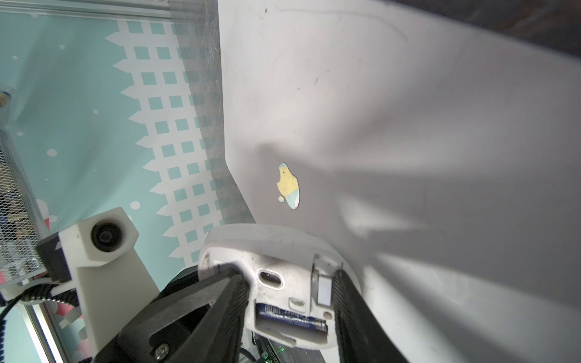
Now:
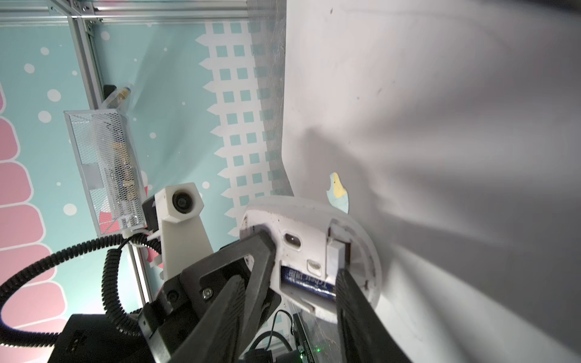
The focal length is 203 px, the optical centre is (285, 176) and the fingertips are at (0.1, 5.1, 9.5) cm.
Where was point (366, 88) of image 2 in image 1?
[305, 79]
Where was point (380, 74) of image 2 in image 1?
[316, 66]
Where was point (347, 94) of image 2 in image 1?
[288, 87]
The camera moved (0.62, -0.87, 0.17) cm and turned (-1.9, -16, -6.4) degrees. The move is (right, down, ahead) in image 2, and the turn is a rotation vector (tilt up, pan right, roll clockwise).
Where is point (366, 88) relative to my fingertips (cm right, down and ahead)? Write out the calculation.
Same point in image 1: (305, 79)
Lens distortion: small, but non-square pixels can throw off triangulation
Depth by eye ≈ 9.3 cm
Right of the camera ≈ 3.7 cm
Down from the camera ≈ -3.7 cm
Offset = (right, down, depth) - fingertips = (3.7, -3.7, 9.3) - (0.1, 5.1, 9.5) = (3.6, -8.8, -0.2) cm
Between the fingers? no
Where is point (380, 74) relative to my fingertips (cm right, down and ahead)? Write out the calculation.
Same point in image 1: (316, 66)
Lens distortion: small
Corrected for the turn = (316, 66) rotated by (1.9, 16, 6.4) degrees = (394, 54)
Parallax in y = 54 - 74 = -20 px
Pixels from centre = 54 - 176 = -122 px
Depth = (focal length × move down - pixels from centre × move ahead) / parallax = (203 × (-0.87) - (-122) × 0.17) / (-20) = (-176.61 - (-20.74)) / (-20) = -155.87 / (-20) = 7.8 cm
Right of the camera ≈ 3.7 cm
Down from the camera ≈ -3.6 cm
Offset = (right, down, depth) - fingertips = (3.7, -3.6, 7.8) - (0.1, 5.1, 9.5) = (3.6, -8.7, -1.7) cm
Between the fingers? no
